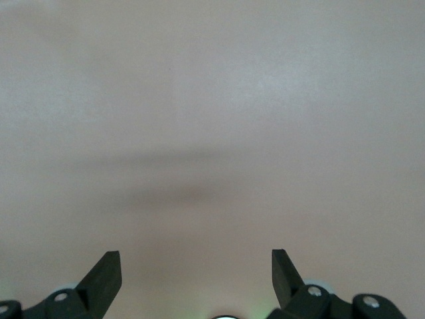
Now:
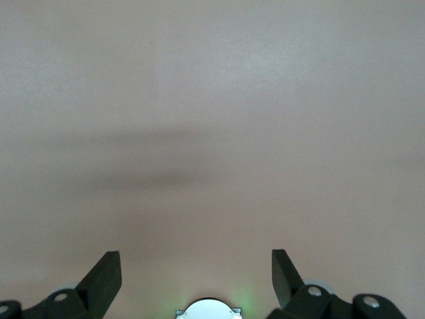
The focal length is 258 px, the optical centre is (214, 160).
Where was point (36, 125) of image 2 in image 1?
[67, 146]
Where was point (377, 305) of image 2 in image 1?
on the gripper
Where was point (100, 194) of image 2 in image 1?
[122, 209]
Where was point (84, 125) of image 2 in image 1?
[109, 145]
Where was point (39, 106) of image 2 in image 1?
[70, 129]
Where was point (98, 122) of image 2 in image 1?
[122, 142]
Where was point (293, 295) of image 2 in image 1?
on the gripper
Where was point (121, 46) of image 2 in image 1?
[143, 72]
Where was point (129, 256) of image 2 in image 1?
[149, 271]
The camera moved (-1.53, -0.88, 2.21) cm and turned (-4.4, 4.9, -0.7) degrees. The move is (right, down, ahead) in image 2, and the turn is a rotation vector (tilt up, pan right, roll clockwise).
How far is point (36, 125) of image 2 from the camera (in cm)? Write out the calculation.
In image 1: (67, 146)
Lens distortion: small
Corrected for the turn = (67, 146) rotated by (4.4, -4.9, 0.7) degrees = (35, 123)
Shift in y = 123 - 125 = -2 px, too small to triangulate
Estimated depth ~ 58.3 cm
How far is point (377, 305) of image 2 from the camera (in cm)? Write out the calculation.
In image 1: it moves with the camera, so can't triangulate
Estimated depth ~ 9.2 cm
